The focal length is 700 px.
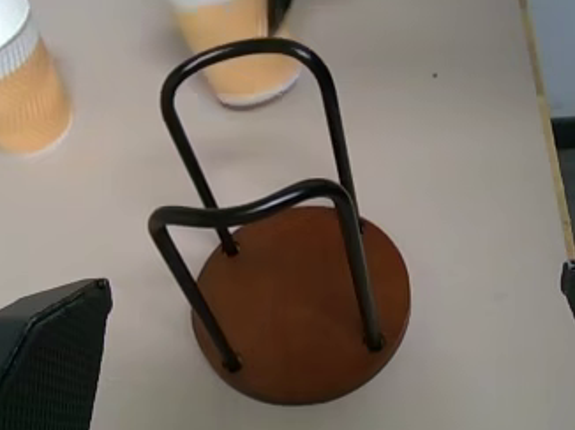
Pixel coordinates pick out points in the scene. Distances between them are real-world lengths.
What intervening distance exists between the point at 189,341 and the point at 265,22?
0.579 feet

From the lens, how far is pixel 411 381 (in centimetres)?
28.7

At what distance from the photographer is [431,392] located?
0.930 feet

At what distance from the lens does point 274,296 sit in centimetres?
31.5

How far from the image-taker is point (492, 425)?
0.27m

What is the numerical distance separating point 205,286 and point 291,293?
0.04 m

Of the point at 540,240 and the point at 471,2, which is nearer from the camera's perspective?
the point at 540,240

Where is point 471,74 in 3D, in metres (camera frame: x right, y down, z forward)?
(0.099, -0.076, 0.380)

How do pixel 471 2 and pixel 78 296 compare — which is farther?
pixel 471 2

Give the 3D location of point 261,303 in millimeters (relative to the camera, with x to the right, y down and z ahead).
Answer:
(-12, 40, 314)

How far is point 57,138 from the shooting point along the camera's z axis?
410mm

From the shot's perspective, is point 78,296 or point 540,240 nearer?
point 78,296

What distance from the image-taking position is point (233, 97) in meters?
0.39

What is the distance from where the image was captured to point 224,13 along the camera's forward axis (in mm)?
363

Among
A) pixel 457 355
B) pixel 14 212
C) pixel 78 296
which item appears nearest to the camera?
pixel 78 296

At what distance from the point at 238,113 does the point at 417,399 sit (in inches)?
7.46

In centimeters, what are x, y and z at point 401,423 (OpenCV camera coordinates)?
(4.5, 8.3, 27.8)

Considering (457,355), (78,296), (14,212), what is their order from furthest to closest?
1. (14,212)
2. (457,355)
3. (78,296)

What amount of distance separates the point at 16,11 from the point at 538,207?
0.30 meters

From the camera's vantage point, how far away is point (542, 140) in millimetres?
347

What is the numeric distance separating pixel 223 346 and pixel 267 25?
0.18 meters

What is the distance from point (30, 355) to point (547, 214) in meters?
0.29

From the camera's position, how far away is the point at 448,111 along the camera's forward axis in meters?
0.37
